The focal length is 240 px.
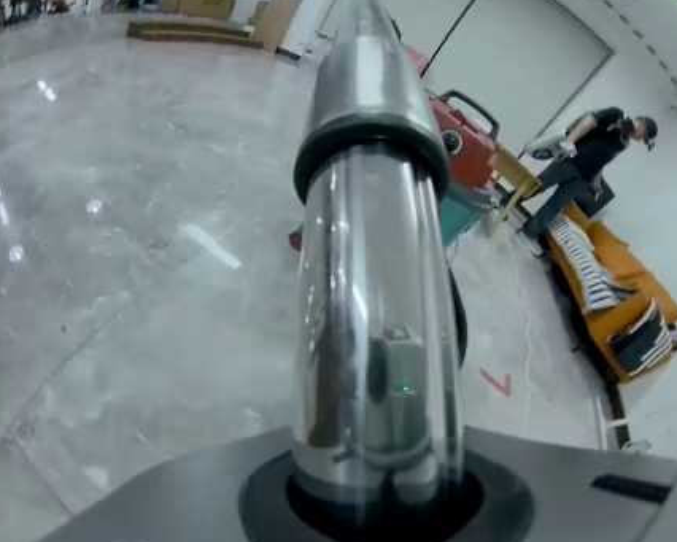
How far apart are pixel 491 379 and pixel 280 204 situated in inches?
31.67

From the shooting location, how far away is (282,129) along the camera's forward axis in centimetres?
106.2

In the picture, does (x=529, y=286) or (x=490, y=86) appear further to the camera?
(x=490, y=86)

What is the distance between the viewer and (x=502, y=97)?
224.3 centimetres

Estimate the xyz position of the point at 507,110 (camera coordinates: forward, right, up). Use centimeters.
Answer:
(229.2, 199.8, 207.0)

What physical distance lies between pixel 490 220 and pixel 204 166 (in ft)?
5.818

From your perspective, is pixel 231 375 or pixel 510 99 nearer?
pixel 231 375

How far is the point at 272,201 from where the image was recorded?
2.250 ft

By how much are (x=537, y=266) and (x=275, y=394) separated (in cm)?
205.9

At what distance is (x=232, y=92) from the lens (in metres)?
1.183

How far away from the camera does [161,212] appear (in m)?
0.508

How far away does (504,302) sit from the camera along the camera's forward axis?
0.894m

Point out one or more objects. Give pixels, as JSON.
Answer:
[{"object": "tube", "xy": [366, 258]}]

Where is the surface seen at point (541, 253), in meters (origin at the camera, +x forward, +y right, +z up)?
(1.714, 1.786, 0.203)

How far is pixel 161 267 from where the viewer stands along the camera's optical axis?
0.426 metres

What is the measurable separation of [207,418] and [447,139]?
0.568 meters

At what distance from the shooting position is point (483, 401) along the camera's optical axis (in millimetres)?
512

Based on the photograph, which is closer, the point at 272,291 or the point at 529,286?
the point at 272,291
